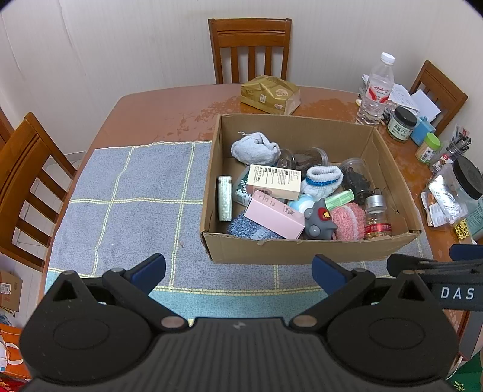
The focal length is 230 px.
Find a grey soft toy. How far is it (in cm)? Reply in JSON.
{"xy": [319, 225], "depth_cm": 28.6}
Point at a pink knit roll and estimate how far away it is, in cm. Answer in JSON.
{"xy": [347, 216], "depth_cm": 30.2}
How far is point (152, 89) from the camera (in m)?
1.083
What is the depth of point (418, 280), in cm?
7.0
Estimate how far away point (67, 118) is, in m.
1.137
